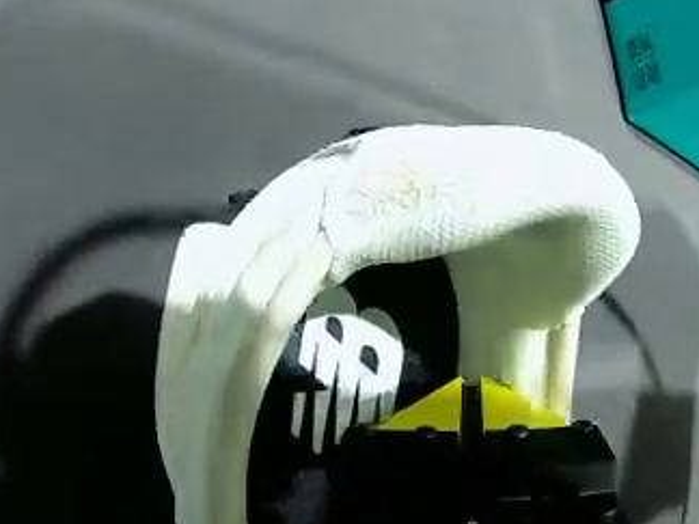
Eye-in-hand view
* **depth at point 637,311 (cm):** 25.0
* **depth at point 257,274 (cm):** 9.1
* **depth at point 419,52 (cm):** 20.9
